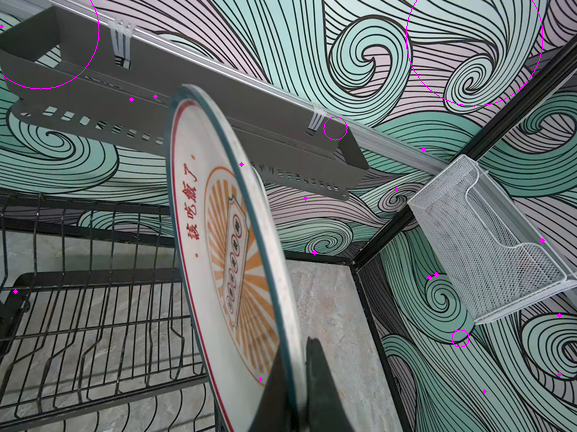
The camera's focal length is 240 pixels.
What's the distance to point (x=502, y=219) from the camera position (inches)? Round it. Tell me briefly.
Maybe 17 inches.

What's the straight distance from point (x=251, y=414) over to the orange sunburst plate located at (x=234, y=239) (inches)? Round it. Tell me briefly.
Best guess: 4 inches.

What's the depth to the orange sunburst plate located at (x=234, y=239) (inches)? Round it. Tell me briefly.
It's 6 inches away.

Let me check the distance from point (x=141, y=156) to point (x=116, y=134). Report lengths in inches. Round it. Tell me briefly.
It's about 9 inches.

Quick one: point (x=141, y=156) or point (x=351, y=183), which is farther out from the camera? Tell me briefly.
I think point (x=141, y=156).

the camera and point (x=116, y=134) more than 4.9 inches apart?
Yes.

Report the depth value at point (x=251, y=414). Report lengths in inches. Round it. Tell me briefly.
6 inches, roughly.

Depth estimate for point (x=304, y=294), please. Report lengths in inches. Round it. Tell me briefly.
The camera is 26 inches from point (x=304, y=294).

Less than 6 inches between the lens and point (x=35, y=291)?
No.

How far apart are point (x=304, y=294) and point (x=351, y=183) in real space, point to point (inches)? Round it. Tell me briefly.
Roughly 15 inches.

